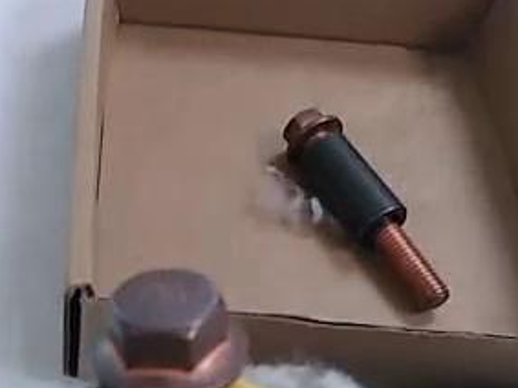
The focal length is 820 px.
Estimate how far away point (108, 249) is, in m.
0.252
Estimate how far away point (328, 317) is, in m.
0.248
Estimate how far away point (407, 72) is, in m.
0.322
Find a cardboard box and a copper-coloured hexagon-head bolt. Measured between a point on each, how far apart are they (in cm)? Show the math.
Cardboard box: pixel (220, 32), depth ≈ 32.6 cm
Copper-coloured hexagon-head bolt: pixel (341, 178), depth ≈ 27.0 cm
Difference across the image ≈ 7.2 cm
Depth difference = 32.6 − 27.0 = 5.6 cm
Distance = √(difference across the image² + depth difference²) = √(7.2² + 5.6²) = 9.1 cm
